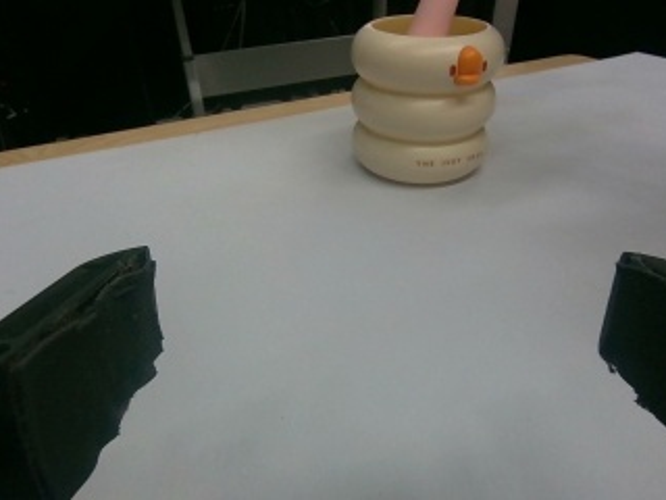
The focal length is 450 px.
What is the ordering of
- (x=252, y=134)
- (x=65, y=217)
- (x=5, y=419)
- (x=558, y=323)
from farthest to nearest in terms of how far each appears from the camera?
(x=252, y=134) → (x=65, y=217) → (x=558, y=323) → (x=5, y=419)

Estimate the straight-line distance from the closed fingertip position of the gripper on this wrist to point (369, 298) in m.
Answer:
0.12

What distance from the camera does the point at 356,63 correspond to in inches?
11.94

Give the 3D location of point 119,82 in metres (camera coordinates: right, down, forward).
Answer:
(-0.731, -0.574, 1.549)

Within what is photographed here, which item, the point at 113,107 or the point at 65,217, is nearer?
the point at 65,217

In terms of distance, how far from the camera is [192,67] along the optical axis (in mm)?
1600

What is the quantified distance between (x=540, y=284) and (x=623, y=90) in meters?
0.37

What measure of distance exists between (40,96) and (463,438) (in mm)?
1898

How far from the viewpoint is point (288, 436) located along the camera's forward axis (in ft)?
0.57

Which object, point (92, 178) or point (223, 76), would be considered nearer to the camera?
point (92, 178)

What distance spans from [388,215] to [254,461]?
0.582ft

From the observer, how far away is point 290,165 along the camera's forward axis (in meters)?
0.36

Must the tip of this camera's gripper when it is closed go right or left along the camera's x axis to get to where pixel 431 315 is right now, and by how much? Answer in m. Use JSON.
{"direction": "right", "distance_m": 0.038}

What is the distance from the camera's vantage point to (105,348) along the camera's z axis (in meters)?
0.07

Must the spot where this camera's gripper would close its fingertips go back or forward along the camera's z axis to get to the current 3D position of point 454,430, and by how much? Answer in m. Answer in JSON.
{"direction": "forward", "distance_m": 0.060}

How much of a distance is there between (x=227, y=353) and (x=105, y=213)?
164 mm

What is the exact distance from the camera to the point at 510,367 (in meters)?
0.20

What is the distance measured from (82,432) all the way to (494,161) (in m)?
0.35

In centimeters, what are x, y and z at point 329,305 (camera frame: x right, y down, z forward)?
(-0.2, 2.8, 23.0)

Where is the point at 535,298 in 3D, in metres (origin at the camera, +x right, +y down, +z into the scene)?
(0.104, 0.025, 0.230)

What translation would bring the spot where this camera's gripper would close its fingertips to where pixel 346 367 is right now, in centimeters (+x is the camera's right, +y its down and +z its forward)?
(-0.5, 4.4, 8.6)

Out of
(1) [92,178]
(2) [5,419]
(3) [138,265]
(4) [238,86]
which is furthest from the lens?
(4) [238,86]

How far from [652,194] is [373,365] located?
0.25m

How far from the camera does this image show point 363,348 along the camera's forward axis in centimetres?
20.7

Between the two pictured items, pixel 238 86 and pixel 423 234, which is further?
pixel 238 86

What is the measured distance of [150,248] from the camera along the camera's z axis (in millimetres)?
274

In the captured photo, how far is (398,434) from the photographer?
6.79 inches
